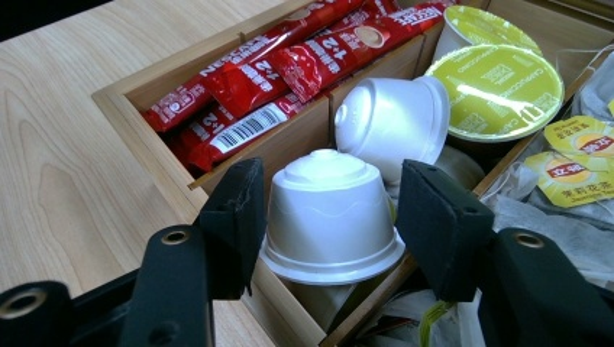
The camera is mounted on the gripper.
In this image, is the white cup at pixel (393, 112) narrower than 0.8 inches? No
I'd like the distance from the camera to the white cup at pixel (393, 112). Looks like 12.1 centimeters.
